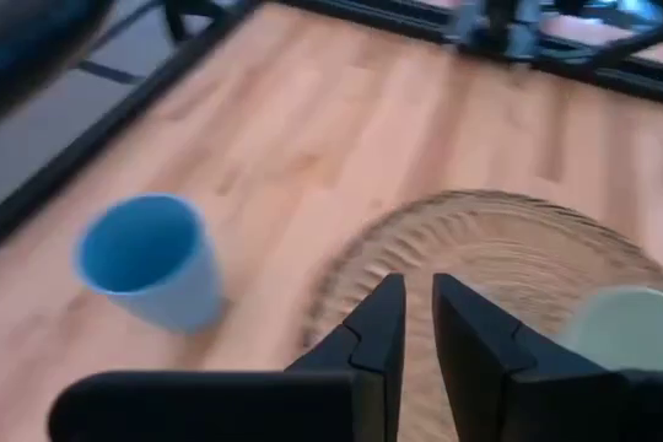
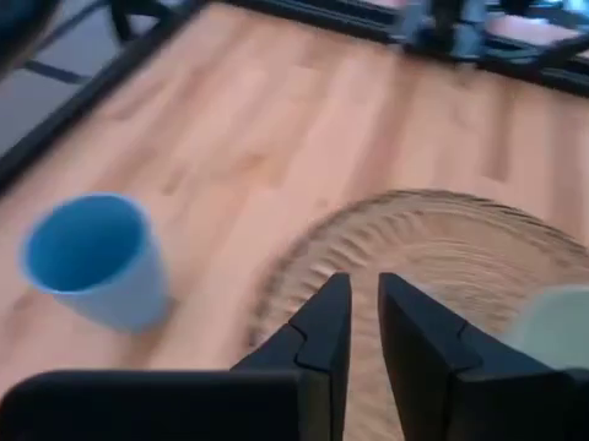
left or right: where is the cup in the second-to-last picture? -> left
